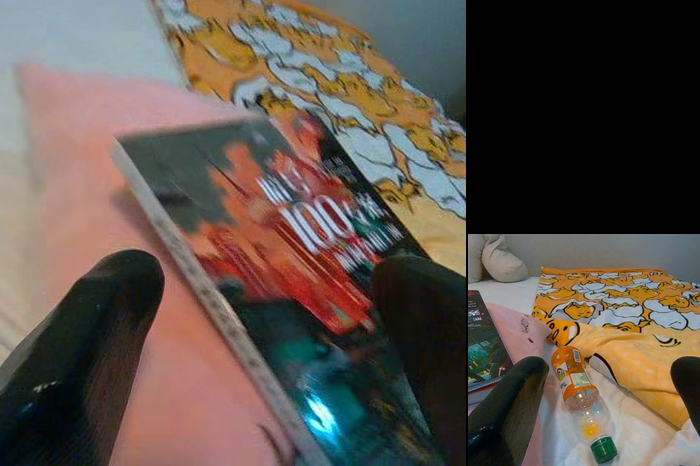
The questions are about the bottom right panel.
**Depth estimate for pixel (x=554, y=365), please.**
0.334 m

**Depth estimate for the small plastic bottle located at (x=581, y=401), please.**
0.289 m

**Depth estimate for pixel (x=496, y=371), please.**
0.185 m

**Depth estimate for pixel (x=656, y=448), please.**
0.247 m

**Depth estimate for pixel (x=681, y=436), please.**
0.205 m

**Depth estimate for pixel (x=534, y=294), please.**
0.854 m

